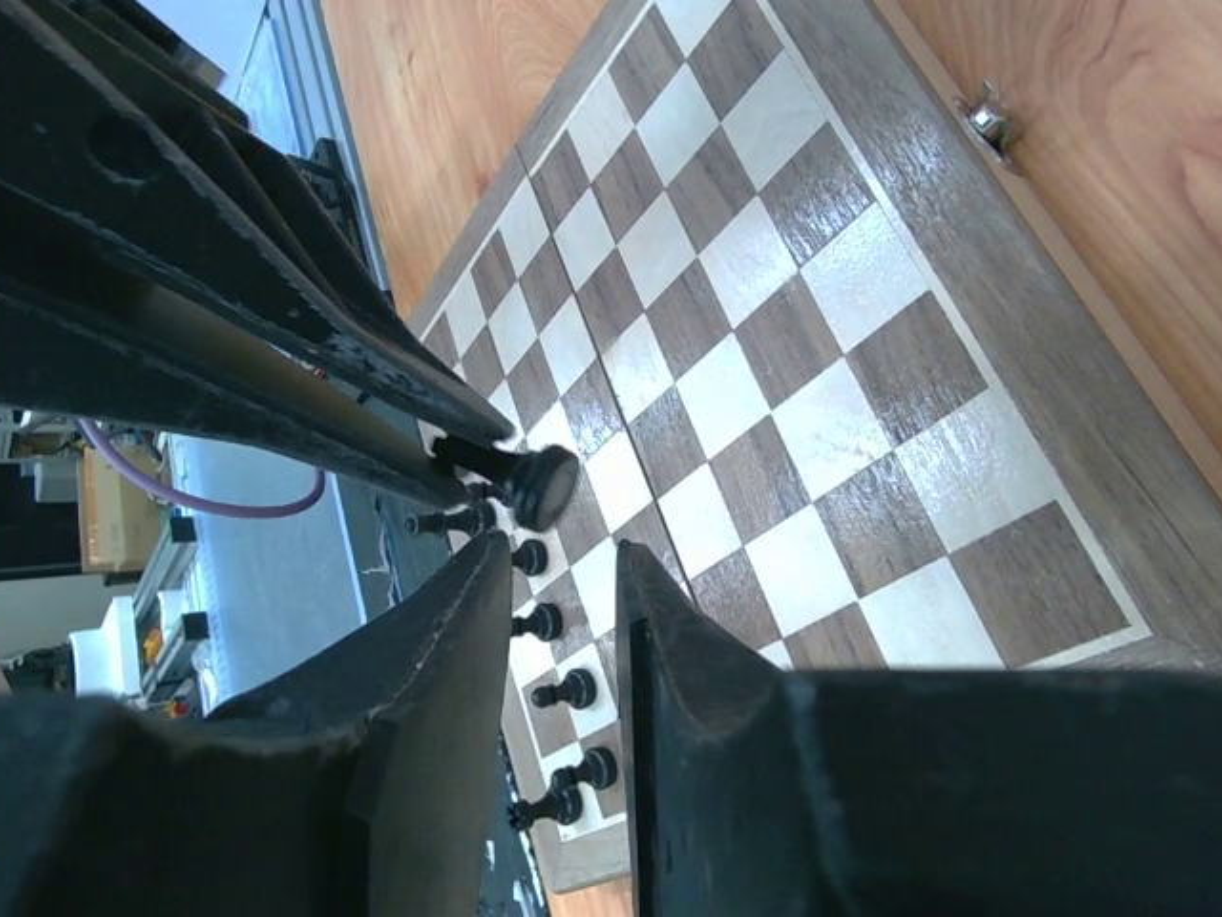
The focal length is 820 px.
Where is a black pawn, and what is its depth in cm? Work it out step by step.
Location: (569, 692)
Edge pixels: (535, 688), (596, 688)
Size in the image = 596 - 535 = 61 px
Actual size ≈ 2.4 cm
Depth = focal length * actual size / size in the image = 820 * 2.4 / 61 = 32.3 cm
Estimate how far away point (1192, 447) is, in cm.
17.1
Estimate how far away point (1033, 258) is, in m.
0.190
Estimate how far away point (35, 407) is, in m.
0.116
